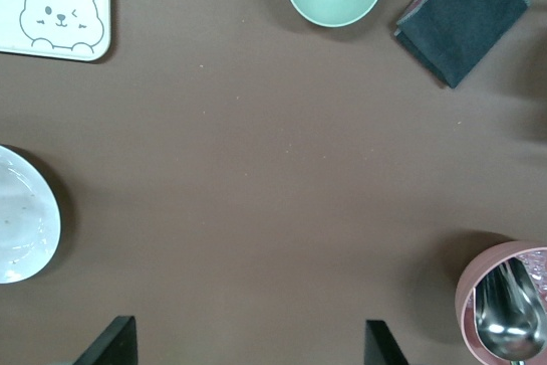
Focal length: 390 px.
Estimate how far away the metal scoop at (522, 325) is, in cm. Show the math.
Real size ≈ 9.5 cm
Edge pixels: (484, 344), (545, 314)
Size in the image = √((545 − 484)² + (344 − 314)²) = 68 px
Depth = focal length × real size ÷ size in the image = 390 × 9.5 ÷ 68 = 54.5 cm
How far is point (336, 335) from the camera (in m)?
0.641
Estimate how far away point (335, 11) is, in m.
0.501
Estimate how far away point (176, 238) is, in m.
0.605
